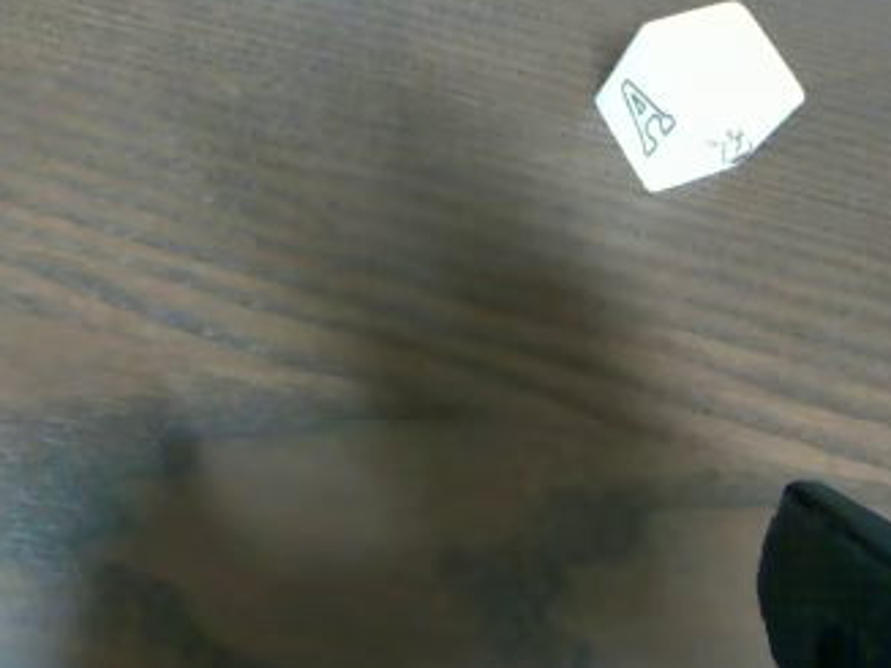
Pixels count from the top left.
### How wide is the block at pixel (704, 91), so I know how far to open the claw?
4.0 cm

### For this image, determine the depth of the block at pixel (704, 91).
19.7 cm

